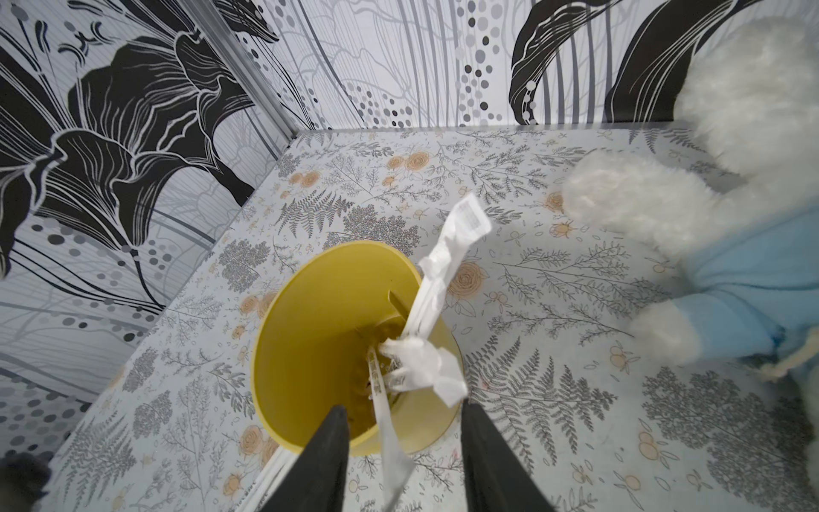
| hand-cam up/down offset from the tool axis to the teddy (cm; positive means up) | 1.0 |
| L/R of the teddy w.r.t. gripper | right |
| the teddy forward distance from tips along the approach axis (cm) | 11.9 |
